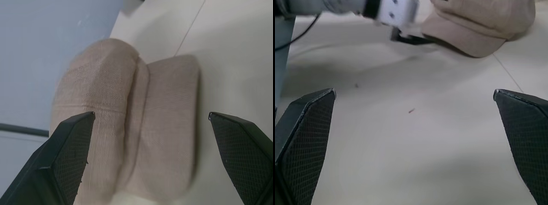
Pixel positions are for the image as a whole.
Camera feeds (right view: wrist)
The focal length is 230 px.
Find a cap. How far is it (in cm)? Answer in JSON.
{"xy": [484, 12], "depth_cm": 41.2}
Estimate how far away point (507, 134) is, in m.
0.093
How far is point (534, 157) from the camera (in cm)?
7.4
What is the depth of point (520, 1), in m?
0.431
